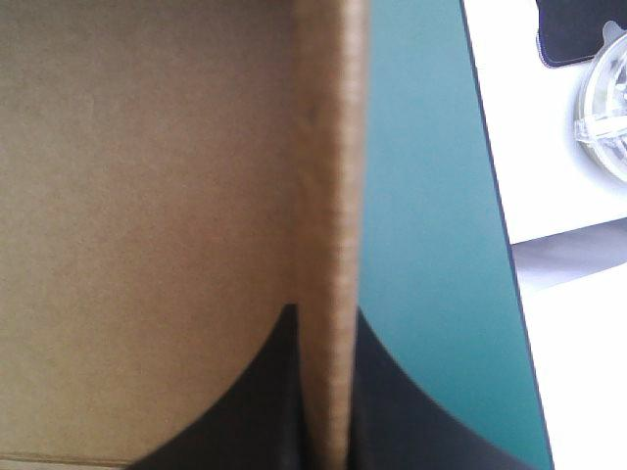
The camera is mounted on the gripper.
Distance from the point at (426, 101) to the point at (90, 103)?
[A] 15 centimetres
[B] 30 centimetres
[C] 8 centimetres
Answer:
A
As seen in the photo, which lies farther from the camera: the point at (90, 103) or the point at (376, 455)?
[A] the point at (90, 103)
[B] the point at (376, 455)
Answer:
A
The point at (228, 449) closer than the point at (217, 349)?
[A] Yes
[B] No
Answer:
A
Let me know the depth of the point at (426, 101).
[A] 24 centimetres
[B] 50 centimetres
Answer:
A
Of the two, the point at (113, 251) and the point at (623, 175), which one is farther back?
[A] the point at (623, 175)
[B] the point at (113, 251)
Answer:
A
